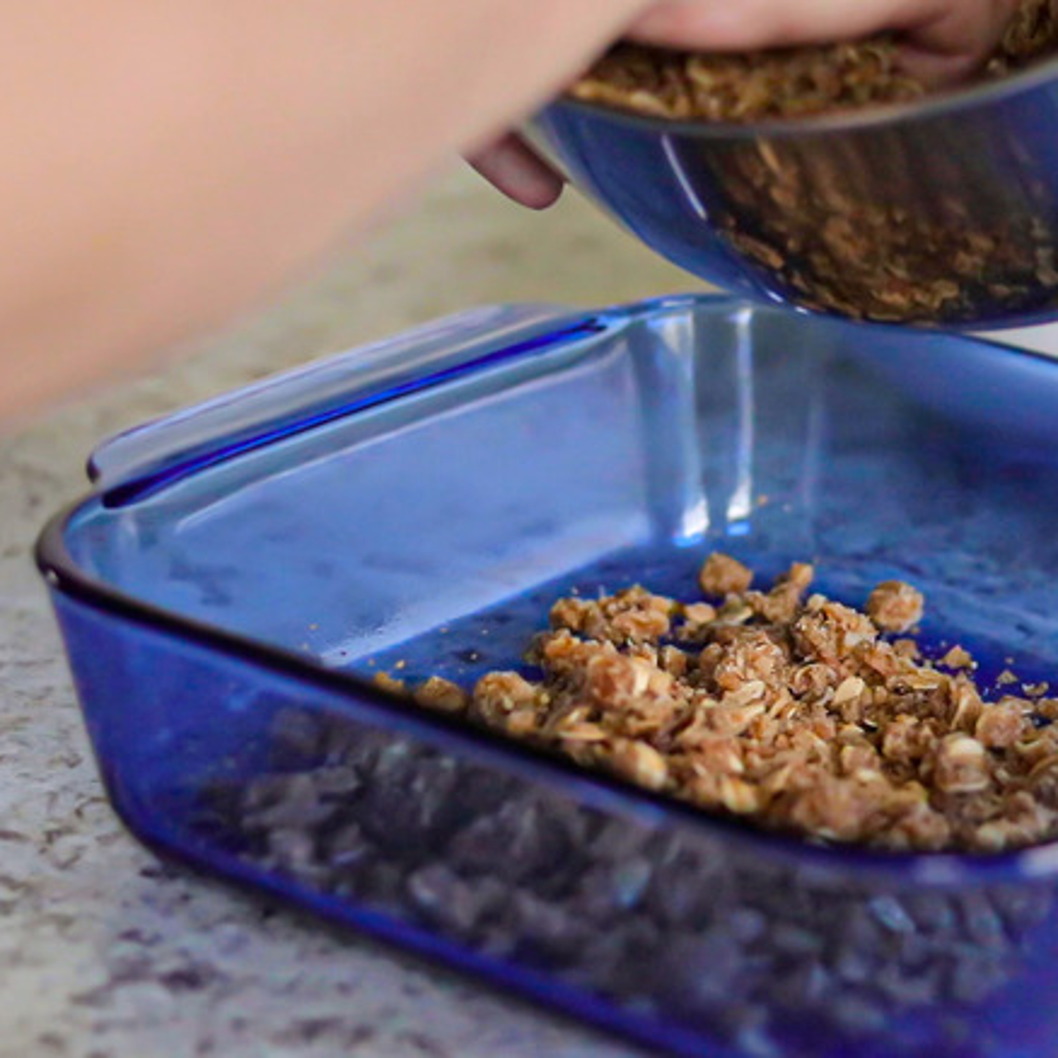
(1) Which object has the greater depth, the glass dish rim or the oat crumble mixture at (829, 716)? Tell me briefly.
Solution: The oat crumble mixture, it's more distant.
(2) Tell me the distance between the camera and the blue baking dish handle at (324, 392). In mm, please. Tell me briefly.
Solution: About 713 mm from the camera.
